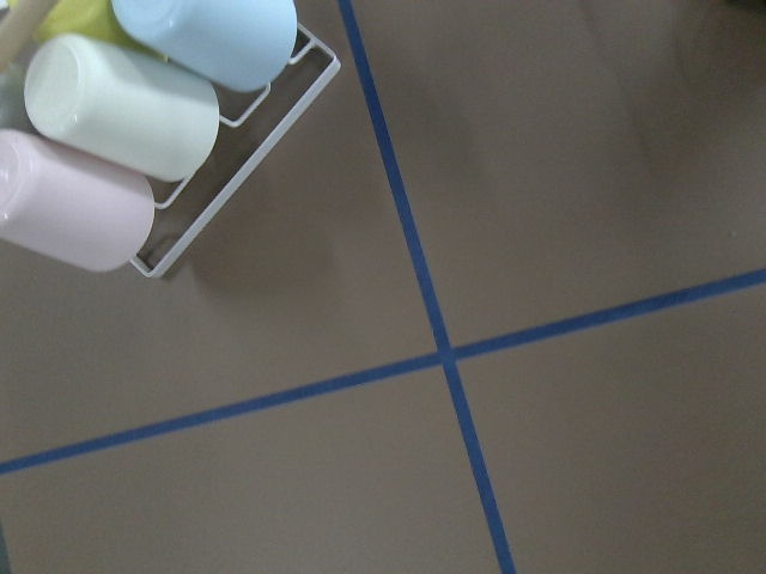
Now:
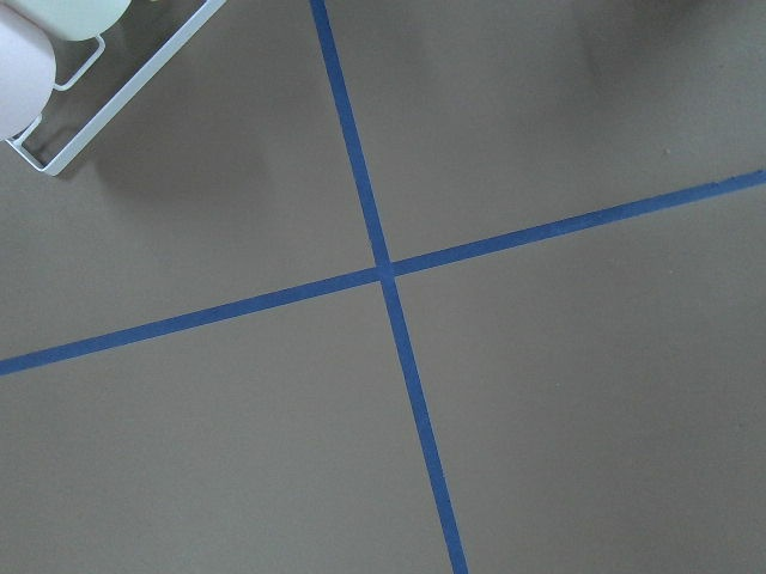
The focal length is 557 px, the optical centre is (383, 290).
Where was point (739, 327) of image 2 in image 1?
out of view
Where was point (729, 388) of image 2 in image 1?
out of view
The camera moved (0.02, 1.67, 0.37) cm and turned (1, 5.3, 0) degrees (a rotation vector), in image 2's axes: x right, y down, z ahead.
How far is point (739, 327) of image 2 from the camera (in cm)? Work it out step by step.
In image 1: out of view, so can't triangulate
Estimated depth ≈ 38.6 cm
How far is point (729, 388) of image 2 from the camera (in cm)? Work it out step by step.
In image 1: out of view, so can't triangulate
Estimated depth ≈ 38.5 cm
